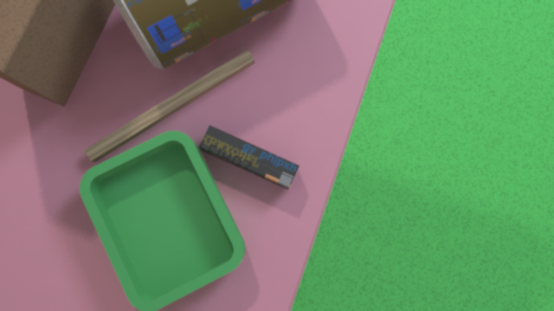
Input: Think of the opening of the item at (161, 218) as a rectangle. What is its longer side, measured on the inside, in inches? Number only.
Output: 3.3
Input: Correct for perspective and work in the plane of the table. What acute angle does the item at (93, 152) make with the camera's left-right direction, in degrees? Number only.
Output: 33
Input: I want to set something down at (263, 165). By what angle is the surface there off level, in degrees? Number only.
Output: 0
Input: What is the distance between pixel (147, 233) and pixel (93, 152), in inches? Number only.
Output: 2.5
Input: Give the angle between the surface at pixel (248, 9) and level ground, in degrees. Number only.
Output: 74
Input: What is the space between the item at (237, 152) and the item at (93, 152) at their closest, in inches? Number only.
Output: 0.9
